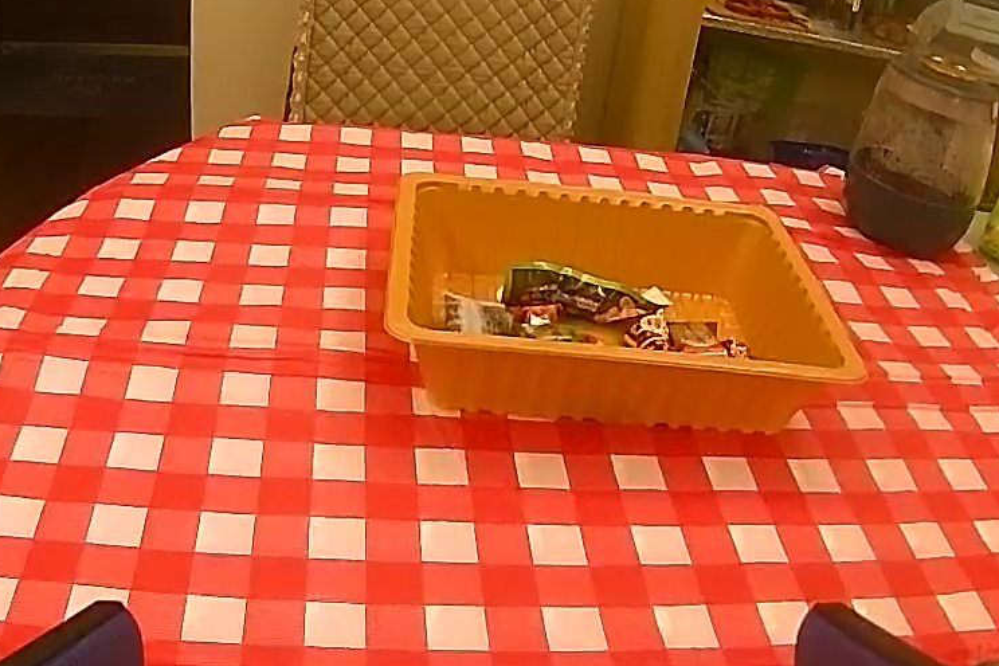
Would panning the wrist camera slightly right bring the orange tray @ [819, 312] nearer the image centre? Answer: Yes.
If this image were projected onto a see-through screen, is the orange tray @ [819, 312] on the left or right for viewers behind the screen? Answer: Left.
